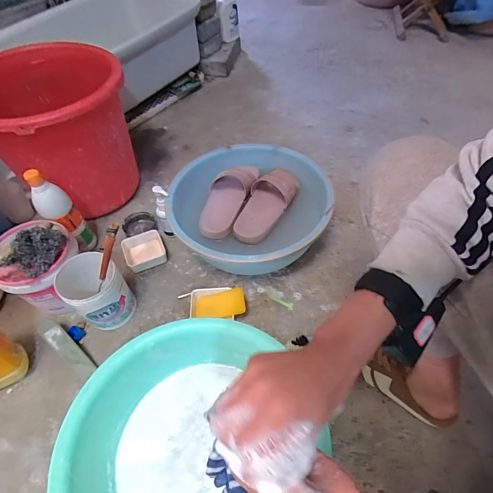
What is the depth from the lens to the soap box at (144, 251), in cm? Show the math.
Edge pixels: (124, 258), (164, 244)
Physical size across the view ≈ 10.1 cm
Size in the image = √((164 − 124)² + (258 − 244)²) = 42 px
Focal length ≈ 330 px
Distance from the camera = focal length × physical size ÷ size in the image = 330 × 10.1 ÷ 42 = 79.4 cm
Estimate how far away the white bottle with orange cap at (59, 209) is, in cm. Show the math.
Edge pixels: (23, 177), (97, 241)
Physical size across the view ≈ 21.5 cm
Size in the image = √((97 − 23)² + (241 − 177)²) = 98 px
Distance from the camera = focal length × physical size ÷ size in the image = 330 × 21.5 ÷ 98 = 72.4 cm
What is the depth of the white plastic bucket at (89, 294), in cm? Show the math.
Edge pixels: (65, 261), (130, 318)
Physical size across the view ≈ 17.5 cm
Size in the image = √((130 − 65)² + (318 − 261)²) = 86 px
Distance from the camera = focal length × physical size ÷ size in the image = 330 × 17.5 ÷ 86 = 67.2 cm
